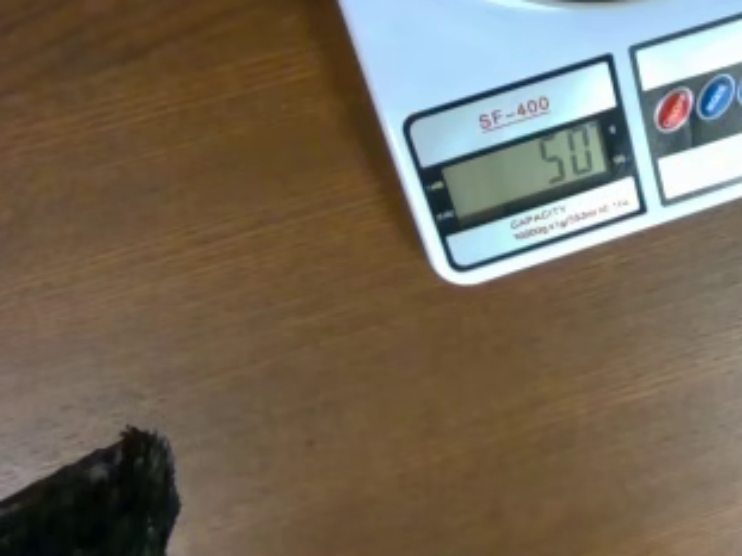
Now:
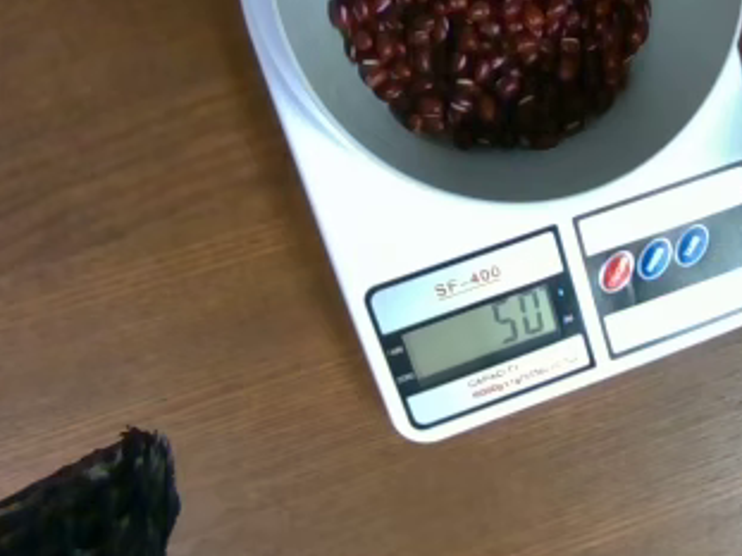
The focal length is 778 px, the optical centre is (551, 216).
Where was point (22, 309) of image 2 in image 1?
[42, 130]
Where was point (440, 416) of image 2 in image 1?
[480, 258]
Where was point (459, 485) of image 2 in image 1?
[498, 332]
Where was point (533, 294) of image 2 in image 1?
[583, 131]
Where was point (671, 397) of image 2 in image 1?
[722, 250]
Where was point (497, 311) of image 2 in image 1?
[544, 147]
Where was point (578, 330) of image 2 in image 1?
[629, 172]
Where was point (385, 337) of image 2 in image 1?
[424, 170]
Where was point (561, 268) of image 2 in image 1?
[615, 103]
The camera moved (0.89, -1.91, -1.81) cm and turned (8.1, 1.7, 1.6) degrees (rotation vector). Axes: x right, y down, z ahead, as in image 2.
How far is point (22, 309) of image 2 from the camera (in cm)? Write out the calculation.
Match in image 1: (42, 130)
Lens distortion: small
Without the rotation = (42, 130) rotated by (-8.1, -1.7, -1.6) degrees = (10, 254)
Parallax in y = 254 - 309 = -55 px
Pixels from centre = 254 - 216 = 38 px
Depth = (focal length · move down - pixels from centre · move ahead) / parallax = (778 · (-1.91) - 38 · (-1.81)) / (-55) = (-1485.98 - (-68.78)) / (-55) = -1417.2 / (-55) = 25.8 cm
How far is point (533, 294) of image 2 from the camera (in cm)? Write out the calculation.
Match in image 1: (583, 131)
Lens distortion: small
Without the rotation = (583, 131) rotated by (-8.1, -1.7, -1.6) degrees = (559, 241)
Parallax in y = 241 - 294 = -53 px
Pixels from centre = 241 - 216 = 25 px
Depth = (focal length · move down - pixels from centre · move ahead) / parallax = (778 · (-1.91) - 25 · (-1.81)) / (-53) = (-1485.98 - (-45.25)) / (-53) = -1440.73 / (-53) = 27.2 cm
